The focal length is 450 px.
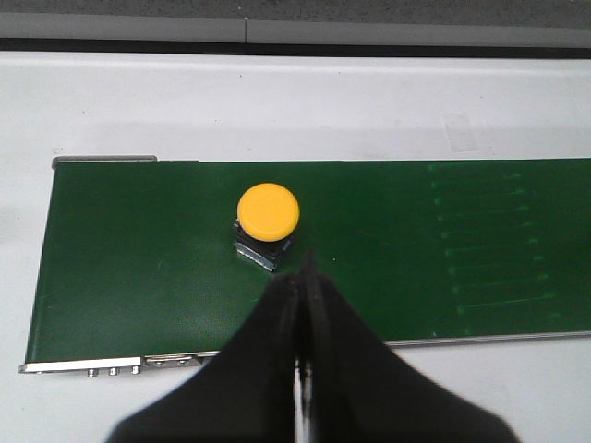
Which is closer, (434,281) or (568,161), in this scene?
(434,281)

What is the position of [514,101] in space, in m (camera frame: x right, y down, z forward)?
(0.245, -0.113, 0.513)

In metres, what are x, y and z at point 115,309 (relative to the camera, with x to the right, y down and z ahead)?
(-0.127, 0.076, 0.320)

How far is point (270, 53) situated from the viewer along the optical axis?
50.3 centimetres

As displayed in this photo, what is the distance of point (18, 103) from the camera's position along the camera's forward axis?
44.4cm

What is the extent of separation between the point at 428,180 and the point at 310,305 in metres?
0.306

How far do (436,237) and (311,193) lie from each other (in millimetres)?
106

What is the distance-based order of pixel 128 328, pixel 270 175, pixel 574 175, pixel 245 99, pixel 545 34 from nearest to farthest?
1. pixel 128 328
2. pixel 270 175
3. pixel 574 175
4. pixel 245 99
5. pixel 545 34

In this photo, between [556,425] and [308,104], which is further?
[308,104]

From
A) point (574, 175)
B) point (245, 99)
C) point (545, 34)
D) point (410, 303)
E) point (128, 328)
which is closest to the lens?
point (128, 328)

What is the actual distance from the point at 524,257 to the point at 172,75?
37.7cm

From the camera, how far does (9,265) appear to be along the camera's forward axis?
387 mm

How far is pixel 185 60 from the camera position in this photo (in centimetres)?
48.6

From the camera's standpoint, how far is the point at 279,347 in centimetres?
8.0

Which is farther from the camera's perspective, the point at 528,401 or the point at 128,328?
the point at 528,401

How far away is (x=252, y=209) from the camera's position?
29.1cm

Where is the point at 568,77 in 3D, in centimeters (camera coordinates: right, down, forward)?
(31.9, -14.4, 53.5)

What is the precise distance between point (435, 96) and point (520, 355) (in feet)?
0.904

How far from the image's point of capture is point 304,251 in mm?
350

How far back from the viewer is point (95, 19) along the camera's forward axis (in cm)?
44.6

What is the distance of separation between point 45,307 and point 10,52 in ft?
0.972

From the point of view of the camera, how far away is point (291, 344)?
95 millimetres

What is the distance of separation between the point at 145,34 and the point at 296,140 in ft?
0.634
